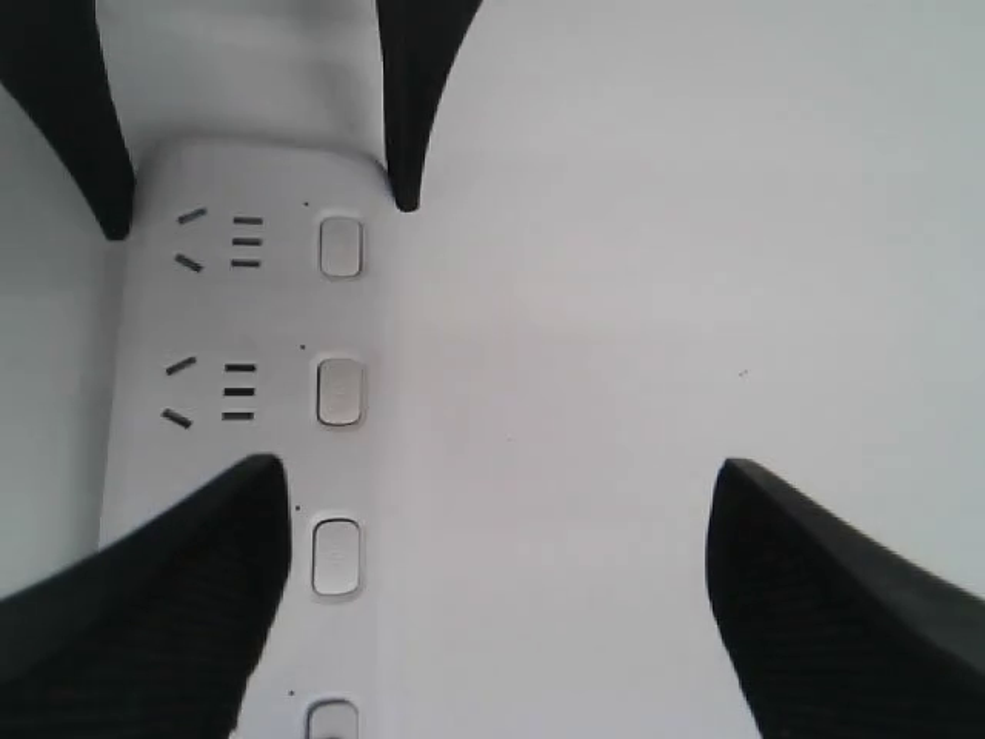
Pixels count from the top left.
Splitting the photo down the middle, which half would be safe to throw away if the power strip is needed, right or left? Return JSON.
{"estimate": "right"}
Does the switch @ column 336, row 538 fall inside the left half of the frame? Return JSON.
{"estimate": "yes"}
